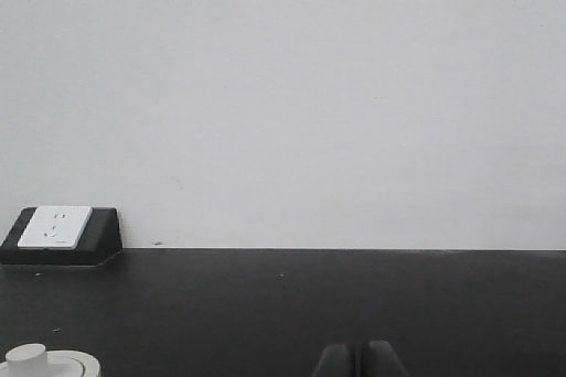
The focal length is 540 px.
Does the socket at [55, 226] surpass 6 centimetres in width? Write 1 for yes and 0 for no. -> 1
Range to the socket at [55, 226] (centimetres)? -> 84.2
